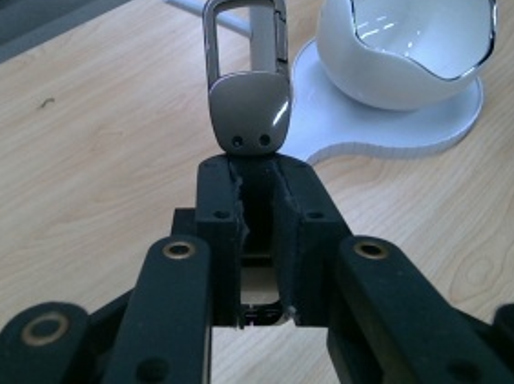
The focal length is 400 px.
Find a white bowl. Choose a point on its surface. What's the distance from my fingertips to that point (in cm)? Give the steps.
Where the fingertips would meet: pixel (245, 192), depth ≈ 11.4 cm
White bowl: pixel (405, 35), depth ≈ 36.1 cm
Forward = object depth - fingertip depth = 36.1 - 11.4 = 24.7 cm
Right of the fingertips ≈ 16.8 cm
Down from the fingertips ≈ -12.7 cm
Total distance = √(forward² + right² + down²) = √(24.7² + 16.8² + (-12.7)²) = 32.5 cm
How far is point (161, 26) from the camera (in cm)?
46.6
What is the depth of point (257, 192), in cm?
11.2
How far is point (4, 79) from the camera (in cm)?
43.3
